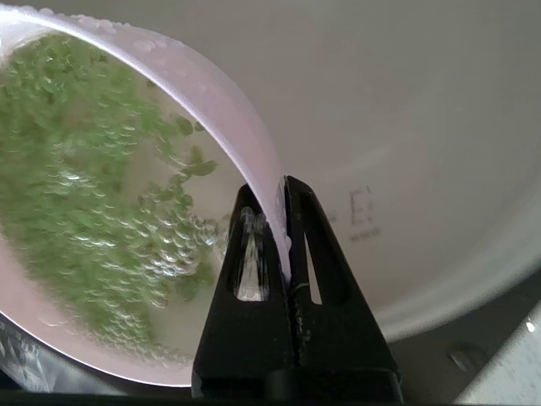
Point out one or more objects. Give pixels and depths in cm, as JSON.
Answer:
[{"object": "chopped greens", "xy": [65, 186], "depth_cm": 14.5}]

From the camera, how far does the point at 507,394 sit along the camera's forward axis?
344mm

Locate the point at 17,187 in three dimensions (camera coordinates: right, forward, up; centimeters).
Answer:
(-10.3, 14.5, 0.6)

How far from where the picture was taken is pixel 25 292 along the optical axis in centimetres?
15.6

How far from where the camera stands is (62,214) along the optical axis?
150mm

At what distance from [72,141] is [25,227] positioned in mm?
48

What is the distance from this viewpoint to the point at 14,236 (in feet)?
0.50

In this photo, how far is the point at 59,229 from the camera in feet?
0.50

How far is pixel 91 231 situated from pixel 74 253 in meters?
0.01

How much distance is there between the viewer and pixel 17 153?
0.14m

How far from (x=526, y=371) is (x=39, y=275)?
14.57 inches

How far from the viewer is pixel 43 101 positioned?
0.418 ft

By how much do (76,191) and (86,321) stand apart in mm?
60

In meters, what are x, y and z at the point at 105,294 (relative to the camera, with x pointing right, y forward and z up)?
(-0.073, 0.159, -0.040)

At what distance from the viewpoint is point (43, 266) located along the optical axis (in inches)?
6.23
